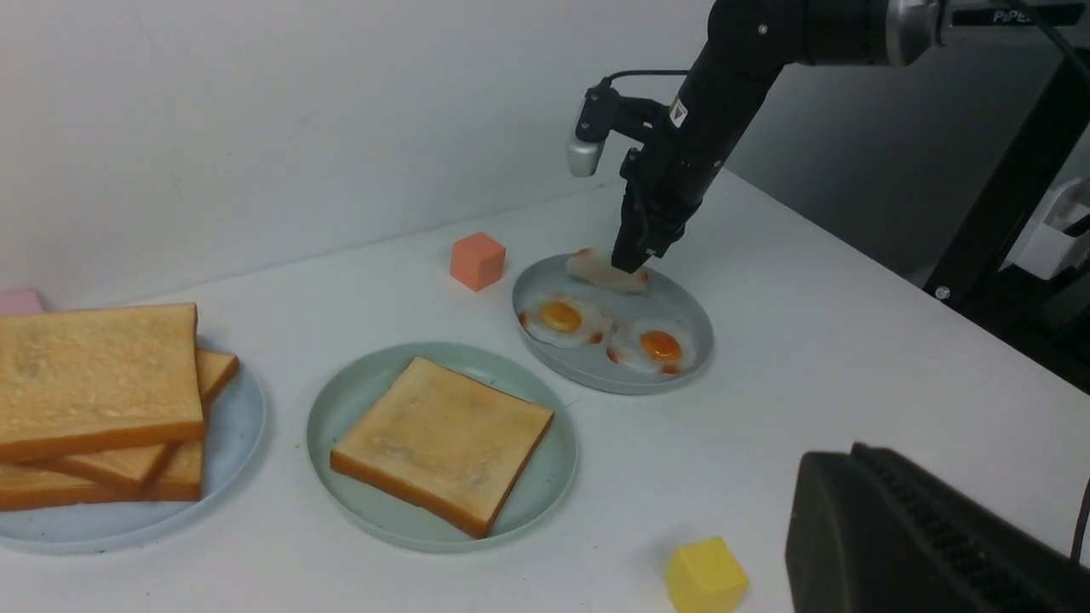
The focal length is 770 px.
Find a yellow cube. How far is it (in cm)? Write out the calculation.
Pixel: (705, 575)
Endpoints: (668, 589), (743, 569)
Apparent size = sqrt((743 - 668)**2 + (589 - 569)**2) = 78 px
Real size ~ 4.9 cm
Depth = focal length * real size / apparent size = 770 * 4.9 / 78 = 48.4 cm
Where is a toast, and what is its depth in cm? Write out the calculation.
Pixel: (440, 445)
Endpoints: (372, 406), (518, 477)
Apparent size = sqrt((518 - 372)**2 + (477 - 406)**2) = 162 px
Real size ~ 11.8 cm
Depth = focal length * real size / apparent size = 770 * 11.8 / 162 = 56.1 cm
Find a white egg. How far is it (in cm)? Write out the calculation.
Pixel: (652, 347)
Endpoints: (609, 342), (695, 349)
Apparent size = sqrt((695 - 609)**2 + (349 - 342)**2) = 86 px
Real size ~ 8.1 cm
Depth = focal length * real size / apparent size = 770 * 8.1 / 86 = 72.5 cm
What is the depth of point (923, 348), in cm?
79.6
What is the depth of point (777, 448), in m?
0.653
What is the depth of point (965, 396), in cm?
74.3
